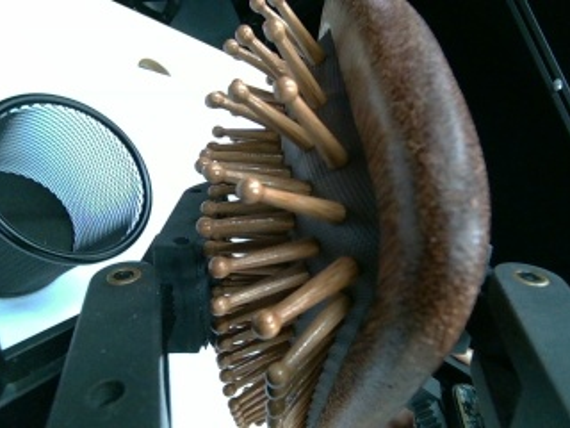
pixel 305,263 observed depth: 3 inches
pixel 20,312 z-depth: 9 inches
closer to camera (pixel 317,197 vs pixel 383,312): pixel 383,312
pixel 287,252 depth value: 3 inches
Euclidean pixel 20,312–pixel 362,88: 10 inches
